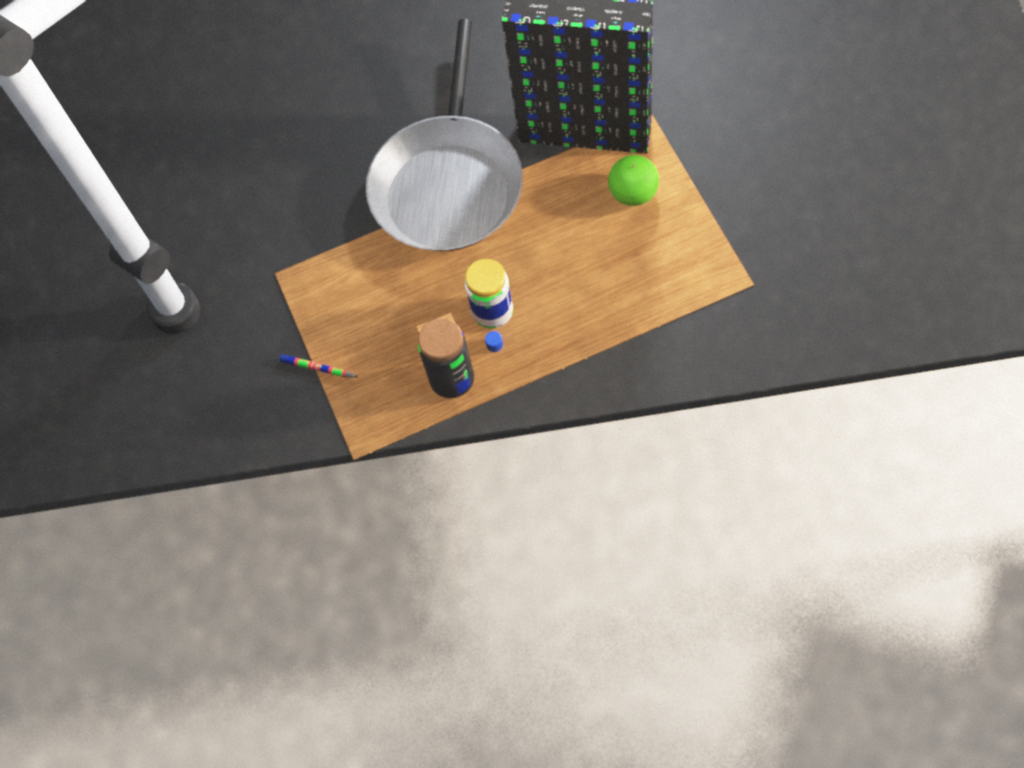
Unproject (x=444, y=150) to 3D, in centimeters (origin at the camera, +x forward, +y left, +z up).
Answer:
(220.2, 10.6, 36.6)

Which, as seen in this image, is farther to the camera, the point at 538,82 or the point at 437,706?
the point at 437,706

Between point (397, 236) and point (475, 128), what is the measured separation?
0.729 ft

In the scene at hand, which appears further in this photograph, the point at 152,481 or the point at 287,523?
the point at 287,523

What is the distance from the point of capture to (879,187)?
2.116m

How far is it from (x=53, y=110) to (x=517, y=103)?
725mm

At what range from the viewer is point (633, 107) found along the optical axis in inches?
81.41

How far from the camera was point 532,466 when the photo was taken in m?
2.928

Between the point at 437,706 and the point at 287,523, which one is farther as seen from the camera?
the point at 287,523

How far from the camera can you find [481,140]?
2183 mm

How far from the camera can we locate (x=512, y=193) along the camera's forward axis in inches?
84.19

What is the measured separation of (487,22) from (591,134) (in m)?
0.311

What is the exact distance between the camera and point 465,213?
7.056 ft

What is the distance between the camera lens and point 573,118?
2.118m

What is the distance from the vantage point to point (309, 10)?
92.50 inches

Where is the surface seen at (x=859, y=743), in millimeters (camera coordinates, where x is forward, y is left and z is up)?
(2640, -654, -676)

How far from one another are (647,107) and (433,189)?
35.5 cm
